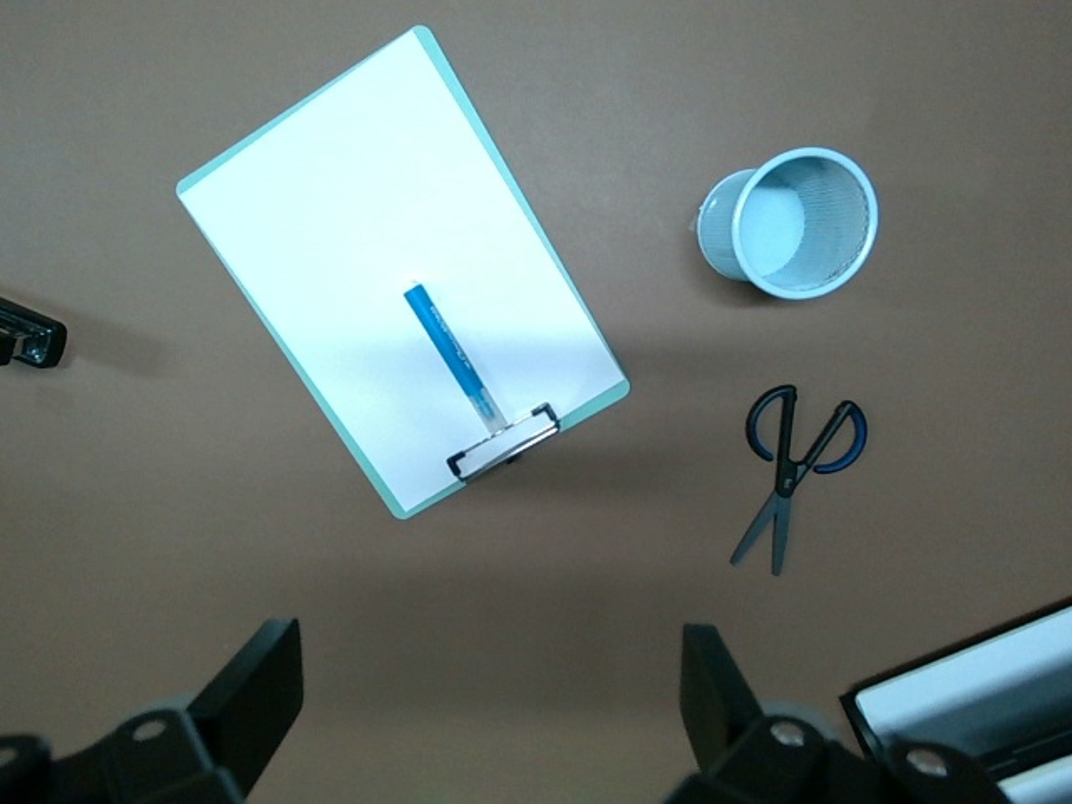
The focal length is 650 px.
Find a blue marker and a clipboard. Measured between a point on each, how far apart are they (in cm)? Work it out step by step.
Blue marker: at (448, 347), depth ~ 49.1 cm
Clipboard: at (377, 188), depth ~ 47.8 cm
Gap across the image ~ 12.7 cm
Depth gap = 49.1 - 47.8 = 1.3 cm
Distance = sqrt(gap across the image**2 + depth gap**2) = sqrt(12.7**2 + 1.3**2) = 12.8 cm
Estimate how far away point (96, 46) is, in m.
0.46
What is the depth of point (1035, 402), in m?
0.52
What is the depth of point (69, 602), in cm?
55.7
